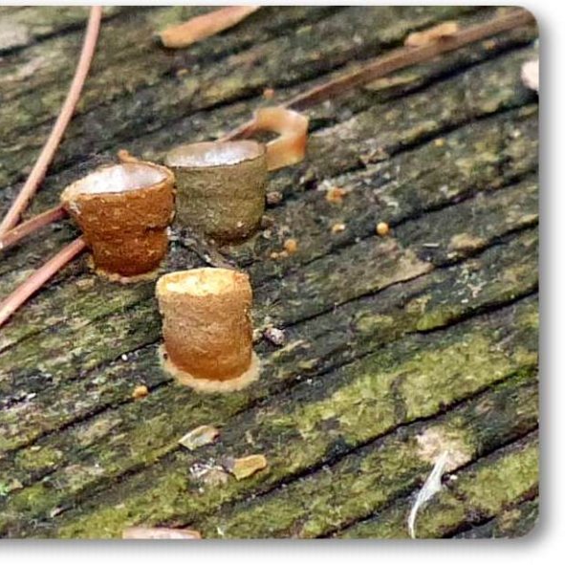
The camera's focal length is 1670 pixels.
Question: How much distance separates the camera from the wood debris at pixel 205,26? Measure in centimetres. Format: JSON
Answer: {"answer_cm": 11.0}

